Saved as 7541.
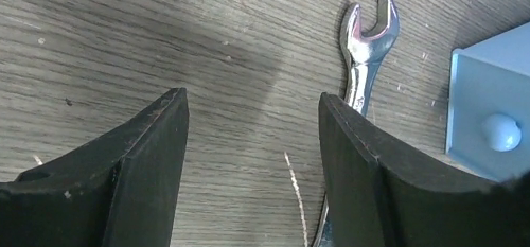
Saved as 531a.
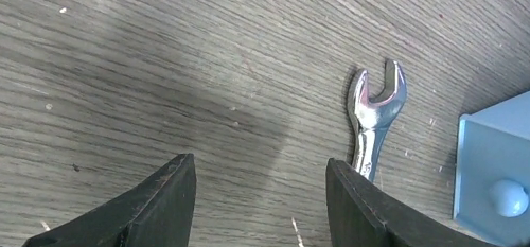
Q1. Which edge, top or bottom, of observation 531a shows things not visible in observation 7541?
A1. top

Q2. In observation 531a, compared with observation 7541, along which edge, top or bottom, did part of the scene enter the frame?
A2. top

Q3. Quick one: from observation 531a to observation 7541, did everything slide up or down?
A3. up

